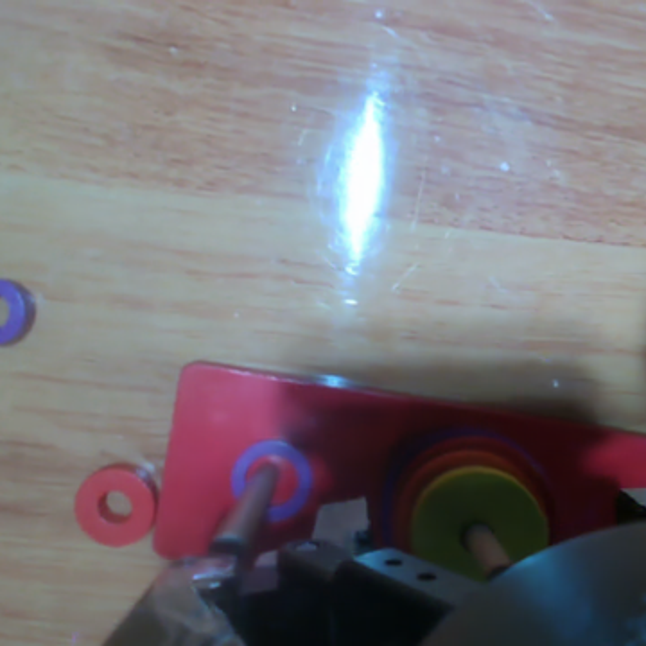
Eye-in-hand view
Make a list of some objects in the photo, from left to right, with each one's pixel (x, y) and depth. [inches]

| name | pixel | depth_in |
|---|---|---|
| red ring | [103, 526] | 9.9 |
| purple ring | [280, 512] | 9.6 |
| red ring | [288, 480] | 9.6 |
| purple ring | [413, 449] | 9.4 |
| red ring | [426, 472] | 8.7 |
| yellow ring | [458, 499] | 8.3 |

